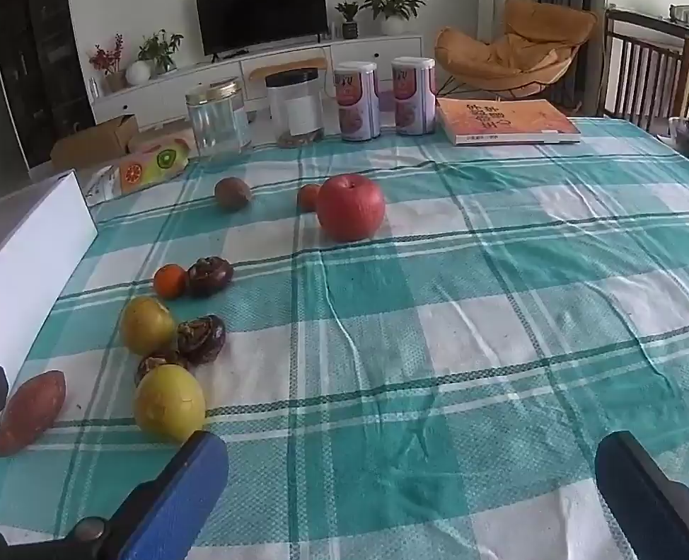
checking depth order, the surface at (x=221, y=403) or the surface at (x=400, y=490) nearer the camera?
the surface at (x=400, y=490)
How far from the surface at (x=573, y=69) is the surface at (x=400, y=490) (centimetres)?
265.3 centimeters
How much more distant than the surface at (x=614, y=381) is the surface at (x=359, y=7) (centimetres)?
225.6 centimeters
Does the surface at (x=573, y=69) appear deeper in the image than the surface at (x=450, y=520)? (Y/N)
Y
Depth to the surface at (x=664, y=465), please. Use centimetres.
19.7 centimeters
